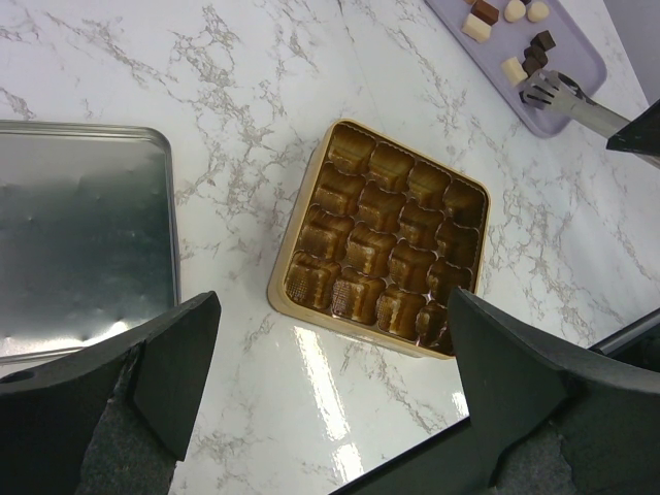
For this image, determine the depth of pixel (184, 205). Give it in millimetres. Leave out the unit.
357
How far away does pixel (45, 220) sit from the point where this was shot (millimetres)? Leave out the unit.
315
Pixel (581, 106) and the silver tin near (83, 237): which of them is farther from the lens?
pixel (581, 106)
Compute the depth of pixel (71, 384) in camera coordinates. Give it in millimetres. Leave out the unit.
68
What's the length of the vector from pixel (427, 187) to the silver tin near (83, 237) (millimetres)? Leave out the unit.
317
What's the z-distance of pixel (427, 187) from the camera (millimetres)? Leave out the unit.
416
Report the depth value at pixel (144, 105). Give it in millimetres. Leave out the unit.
364
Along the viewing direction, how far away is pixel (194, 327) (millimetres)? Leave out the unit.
123
